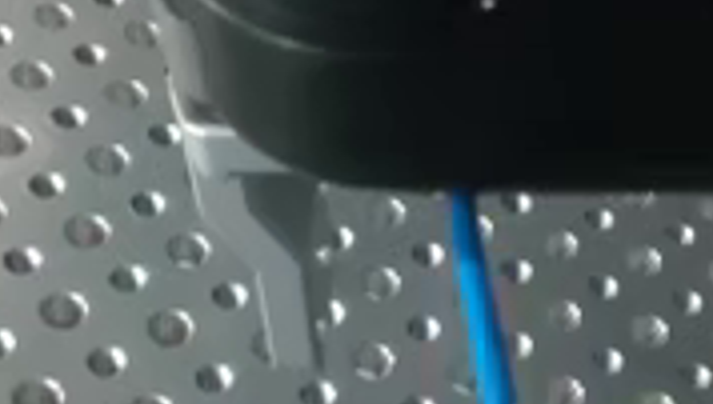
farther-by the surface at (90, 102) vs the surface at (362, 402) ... 3.8 centimetres
